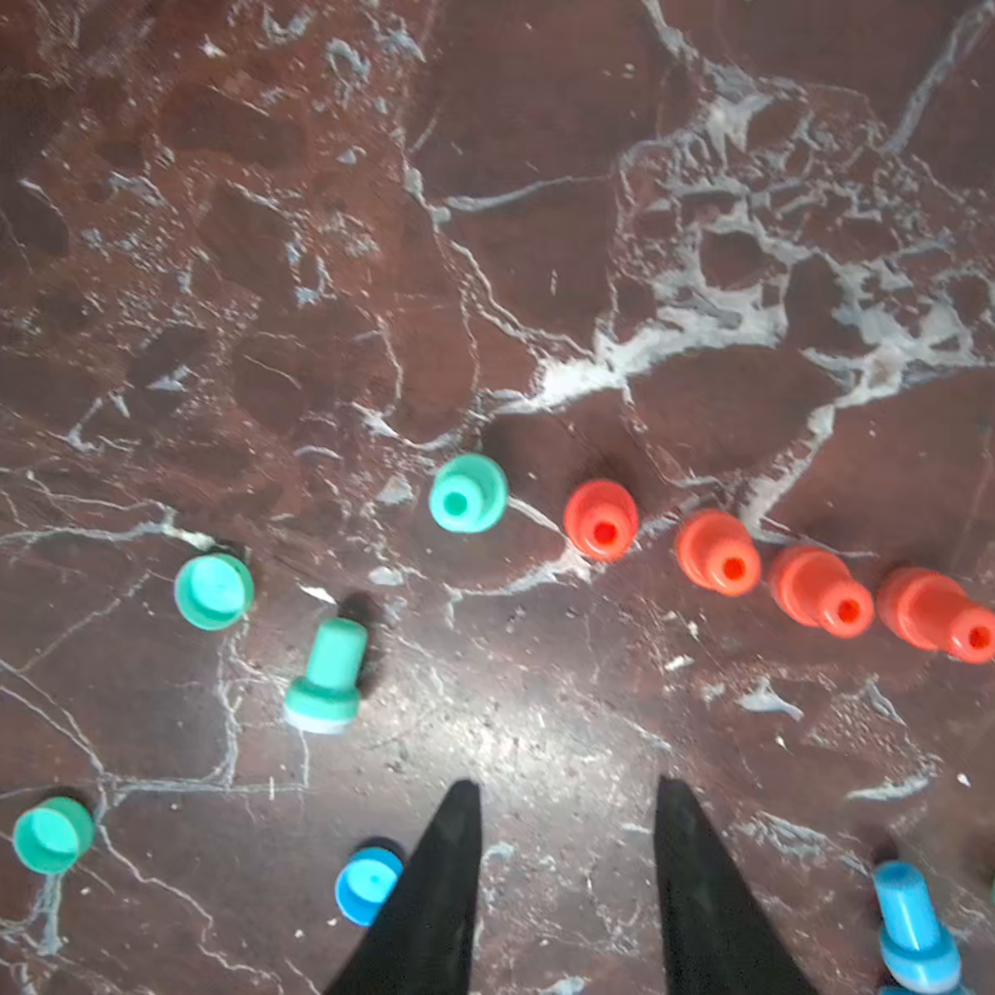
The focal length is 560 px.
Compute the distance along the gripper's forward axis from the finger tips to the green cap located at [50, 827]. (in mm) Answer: ~82mm
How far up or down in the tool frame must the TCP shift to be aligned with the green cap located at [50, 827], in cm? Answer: down: 13cm
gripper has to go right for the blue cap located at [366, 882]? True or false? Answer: false
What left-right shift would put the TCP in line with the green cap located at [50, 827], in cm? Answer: left: 21cm
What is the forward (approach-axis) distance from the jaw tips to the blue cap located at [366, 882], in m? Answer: ~0.07m
